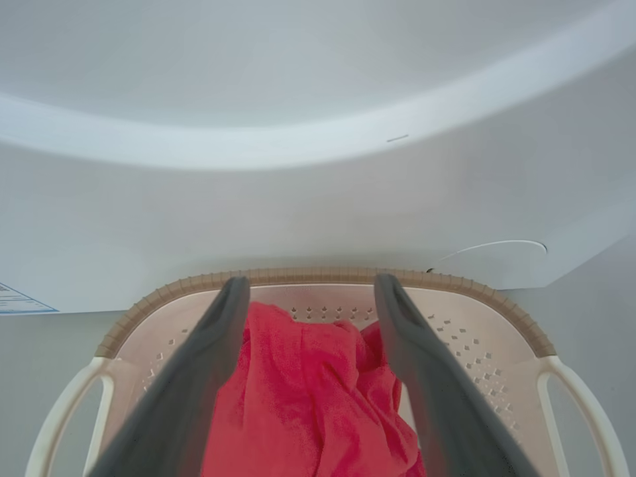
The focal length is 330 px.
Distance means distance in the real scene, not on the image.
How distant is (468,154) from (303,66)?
0.093 m

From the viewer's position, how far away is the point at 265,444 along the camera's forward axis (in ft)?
0.511

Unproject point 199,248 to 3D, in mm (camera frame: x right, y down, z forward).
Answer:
(-85, 8, 229)

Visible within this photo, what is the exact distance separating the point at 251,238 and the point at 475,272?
0.219 m

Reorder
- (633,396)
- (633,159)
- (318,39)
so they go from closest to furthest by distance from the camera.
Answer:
1. (318,39)
2. (633,159)
3. (633,396)

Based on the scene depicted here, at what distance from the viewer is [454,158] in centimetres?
16.6

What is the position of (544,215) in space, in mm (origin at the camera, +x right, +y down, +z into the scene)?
(160, -16, 227)

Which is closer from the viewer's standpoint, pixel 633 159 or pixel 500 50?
pixel 500 50

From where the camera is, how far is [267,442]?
15.6 cm

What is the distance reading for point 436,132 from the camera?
15.0cm

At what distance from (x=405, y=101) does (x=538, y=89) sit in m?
0.054

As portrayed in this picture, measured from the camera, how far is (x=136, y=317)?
0.699ft

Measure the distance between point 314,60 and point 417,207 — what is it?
109 mm

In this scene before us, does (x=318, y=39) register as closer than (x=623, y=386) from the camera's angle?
Yes

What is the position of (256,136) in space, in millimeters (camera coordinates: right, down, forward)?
(-31, -52, 162)

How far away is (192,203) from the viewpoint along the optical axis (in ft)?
0.600

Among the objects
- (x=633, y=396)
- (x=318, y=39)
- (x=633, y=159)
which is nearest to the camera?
(x=318, y=39)

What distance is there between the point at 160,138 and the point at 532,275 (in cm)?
36.3

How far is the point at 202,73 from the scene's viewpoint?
13.5 cm

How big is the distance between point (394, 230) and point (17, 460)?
0.392 m

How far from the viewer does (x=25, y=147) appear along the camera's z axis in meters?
0.145

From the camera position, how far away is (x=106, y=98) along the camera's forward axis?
139 mm
